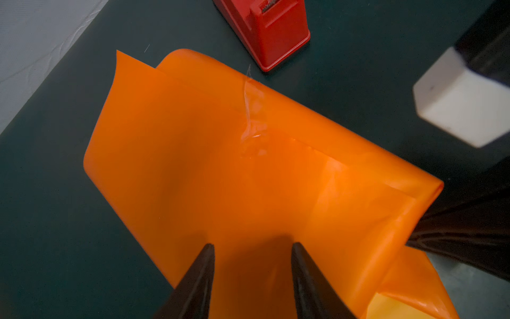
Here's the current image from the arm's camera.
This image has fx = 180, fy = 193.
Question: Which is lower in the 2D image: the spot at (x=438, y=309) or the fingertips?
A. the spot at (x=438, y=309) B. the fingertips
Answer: A

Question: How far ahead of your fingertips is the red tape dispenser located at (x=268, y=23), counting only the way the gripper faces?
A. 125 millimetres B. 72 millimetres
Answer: A

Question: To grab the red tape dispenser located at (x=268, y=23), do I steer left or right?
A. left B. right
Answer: B

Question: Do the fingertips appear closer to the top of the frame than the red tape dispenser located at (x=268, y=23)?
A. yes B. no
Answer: B

